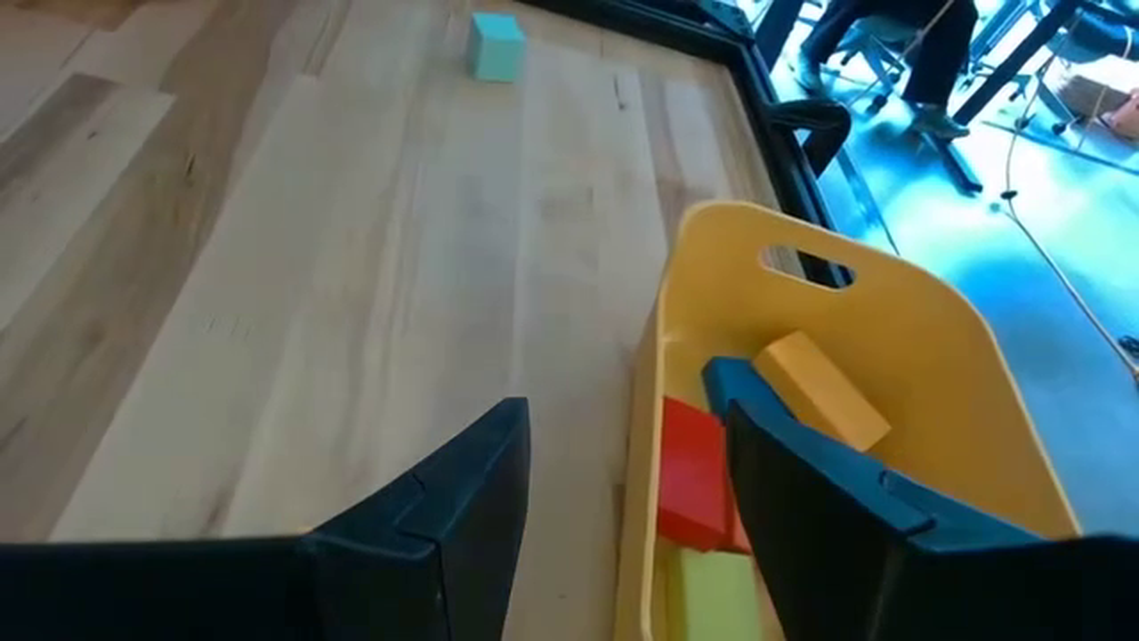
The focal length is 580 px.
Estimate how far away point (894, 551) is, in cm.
5.8
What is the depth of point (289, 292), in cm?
24.3
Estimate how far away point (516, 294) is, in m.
0.282
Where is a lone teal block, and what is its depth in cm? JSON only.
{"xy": [495, 45], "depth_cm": 36.9}
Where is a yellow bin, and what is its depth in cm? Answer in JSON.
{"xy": [837, 358], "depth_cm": 28.1}
